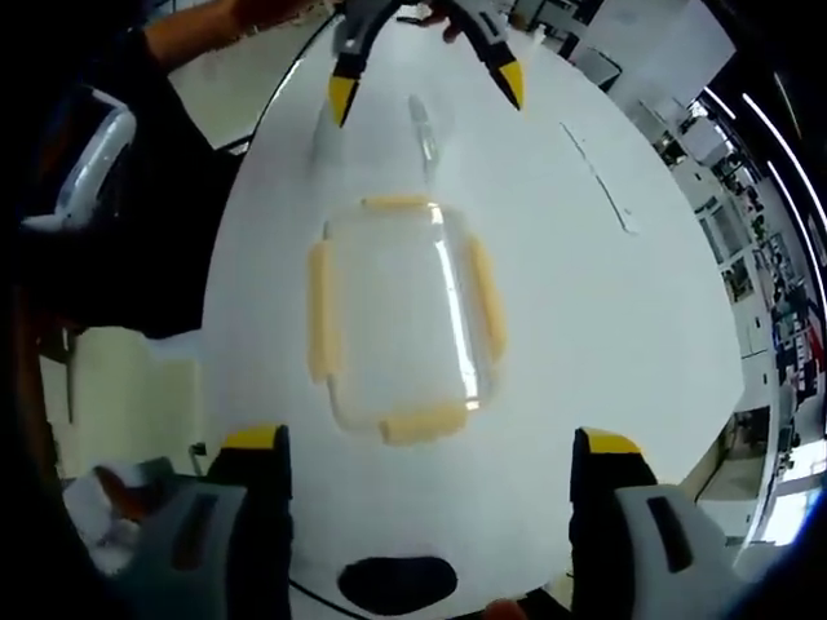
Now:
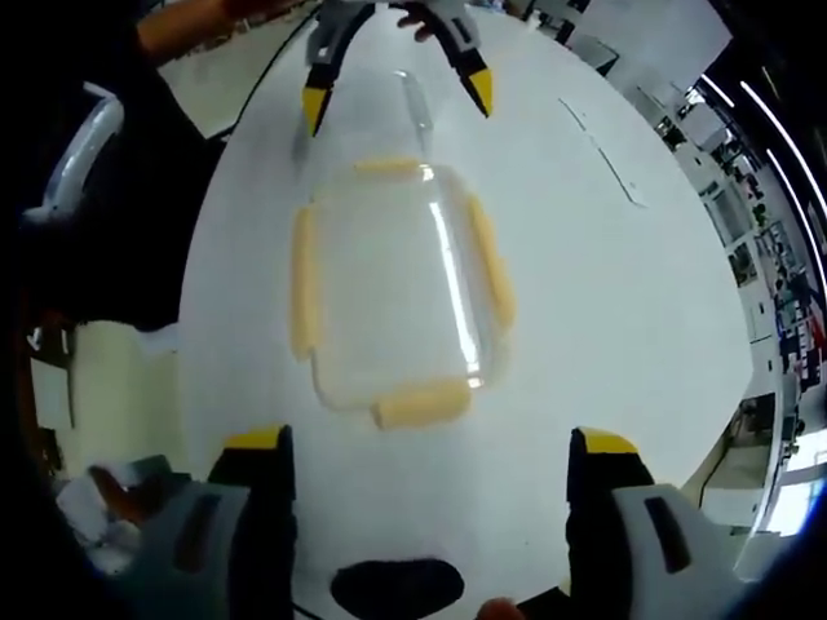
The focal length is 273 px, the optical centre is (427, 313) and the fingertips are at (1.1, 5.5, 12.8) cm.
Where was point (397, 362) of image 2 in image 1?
[403, 387]
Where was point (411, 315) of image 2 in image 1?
[417, 347]
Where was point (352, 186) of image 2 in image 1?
[362, 220]
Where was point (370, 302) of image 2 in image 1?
[381, 335]
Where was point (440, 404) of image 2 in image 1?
[441, 424]
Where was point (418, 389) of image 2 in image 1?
[421, 411]
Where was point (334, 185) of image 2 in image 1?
[345, 218]
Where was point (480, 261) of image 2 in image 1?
[478, 299]
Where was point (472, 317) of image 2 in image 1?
[471, 348]
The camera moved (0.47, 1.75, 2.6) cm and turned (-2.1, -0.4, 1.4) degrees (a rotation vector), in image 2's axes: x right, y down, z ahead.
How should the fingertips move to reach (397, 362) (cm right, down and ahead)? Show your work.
In image 1: (403, 387)
Lens distortion: too large to triangulate
Depth by eye ≈ 18.4 cm
Right of the camera = (x - centre x) * depth / focal length = (397 - 427) * 18.4 / 273 = -2.0 cm
Down from the camera = (y - centre y) * depth / focal length = (362 - 313) * 18.4 / 273 = 3.3 cm
Offset = (right, down, depth) - fingertips = (-2.0, 3.3, 18.4) - (1.1, 5.5, 12.8) = (-3.1, -2.2, 5.6) cm
Between the fingers? no
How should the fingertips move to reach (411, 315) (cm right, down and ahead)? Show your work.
In image 1: (417, 347)
Lens distortion: small
Without the rotation = (417, 347) rotated by (2.1, 0.4, -1.4) degrees = (420, 337)
Disparity in y = 337 - 315 = 22 px
Pixels from centre = 337 - 313 = 24 px
Depth = (focal length * move down - pixels from centre * move ahead) / disparity = (273 * 1.75 - 24 * 2.6) / 22 = (477.75 - 62.4) / 22 = 415.35 / 22 = 18.9 cm
Right of the camera = (x - centre x) * depth / focal length = (411 - 427) * 18.9 / 273 = -1.1 cm
Down from the camera = (y - centre y) * depth / focal length = (315 - 313) * 18.9 / 273 = 0.1 cm
Offset = (right, down, depth) - fingertips = (-1.1, 0.1, 18.9) - (1.1, 5.5, 12.8) = (-2.2, -5.4, 6.1) cm
Between the fingers? no
